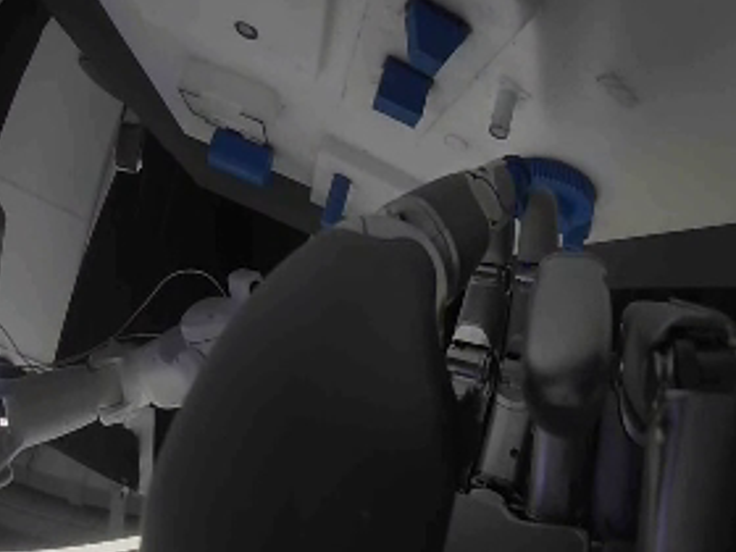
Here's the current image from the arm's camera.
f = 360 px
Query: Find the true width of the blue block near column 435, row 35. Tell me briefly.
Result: I'd say 1.8cm.
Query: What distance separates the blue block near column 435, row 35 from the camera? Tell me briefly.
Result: About 11.0cm from the camera.
